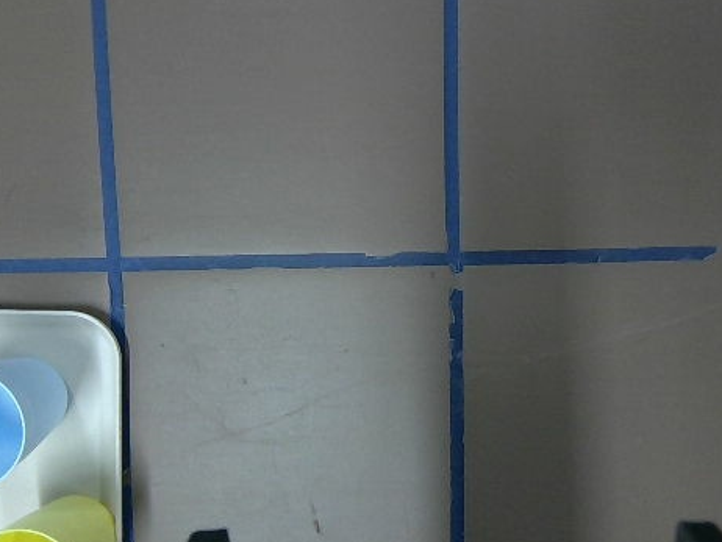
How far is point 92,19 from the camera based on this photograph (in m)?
0.502

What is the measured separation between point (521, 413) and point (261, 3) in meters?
0.338

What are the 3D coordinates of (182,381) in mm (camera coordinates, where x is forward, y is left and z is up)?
(521, 127, -79)

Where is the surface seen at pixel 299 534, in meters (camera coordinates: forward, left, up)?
(0.528, 0.045, -0.192)

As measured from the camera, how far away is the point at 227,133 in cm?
50.6

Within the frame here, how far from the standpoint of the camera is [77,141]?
0.509 metres

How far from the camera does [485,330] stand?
0.512 meters

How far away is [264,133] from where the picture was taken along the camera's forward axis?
0.505 m

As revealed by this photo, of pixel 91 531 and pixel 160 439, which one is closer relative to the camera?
pixel 91 531

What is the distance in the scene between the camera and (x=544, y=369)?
0.513m

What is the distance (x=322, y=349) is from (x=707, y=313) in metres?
0.275

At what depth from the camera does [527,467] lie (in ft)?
1.702

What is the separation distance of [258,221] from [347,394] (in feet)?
0.453

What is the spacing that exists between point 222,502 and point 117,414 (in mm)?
98

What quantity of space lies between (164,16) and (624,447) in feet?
1.449

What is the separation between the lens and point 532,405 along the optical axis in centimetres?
51.5

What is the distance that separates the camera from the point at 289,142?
50.5 cm

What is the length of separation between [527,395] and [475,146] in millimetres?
182

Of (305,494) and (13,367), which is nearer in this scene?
(13,367)

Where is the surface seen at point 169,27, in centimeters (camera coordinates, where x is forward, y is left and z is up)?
(50.1, 13.0, 16.5)

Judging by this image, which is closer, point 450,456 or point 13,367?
point 13,367
